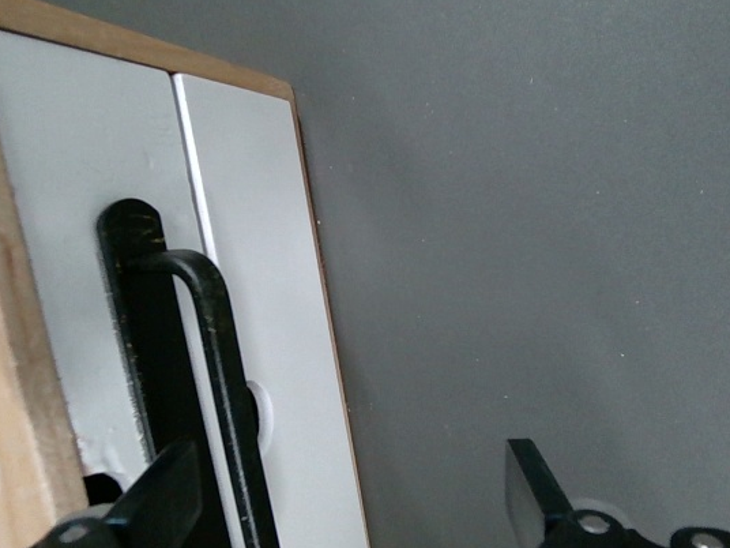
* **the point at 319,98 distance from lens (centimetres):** 33
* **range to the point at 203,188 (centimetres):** 23
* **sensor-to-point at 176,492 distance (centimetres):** 14
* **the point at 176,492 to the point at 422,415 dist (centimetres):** 22
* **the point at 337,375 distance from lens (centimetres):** 35
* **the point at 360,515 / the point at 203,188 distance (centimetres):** 25
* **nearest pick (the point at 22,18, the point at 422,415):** point at 22,18
